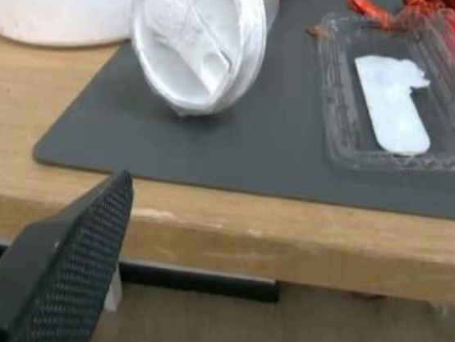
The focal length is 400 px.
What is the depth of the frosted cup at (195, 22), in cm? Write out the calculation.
Actual size ≈ 8.5 cm
Opposite edges: (132, 4), (266, 43)
Size in the image = √((266 - 132)² + (43 - 4)²) = 140 px
Depth = focal length · actual size / size in the image = 400 · 8.5 / 140 = 24.3 cm
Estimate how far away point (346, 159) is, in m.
0.236
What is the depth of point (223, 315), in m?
1.069
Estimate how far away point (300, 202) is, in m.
0.221
